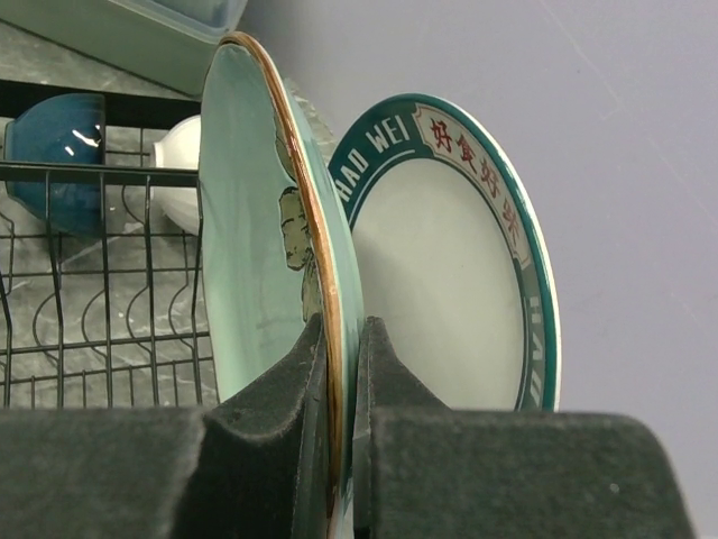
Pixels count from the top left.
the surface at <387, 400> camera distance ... 83 mm
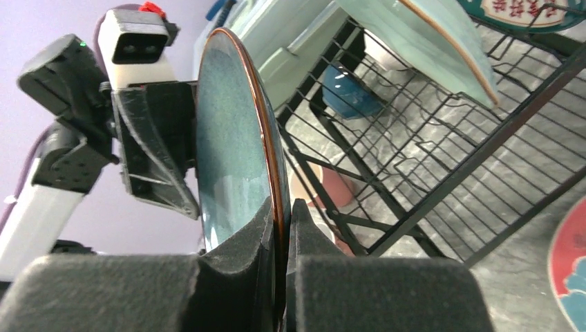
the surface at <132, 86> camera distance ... 259 mm
